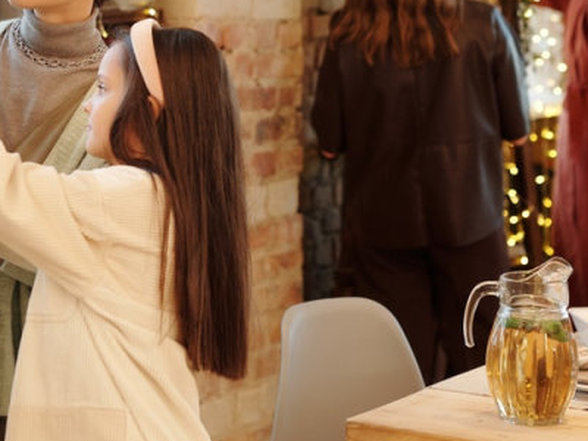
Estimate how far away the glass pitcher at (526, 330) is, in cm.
235.9
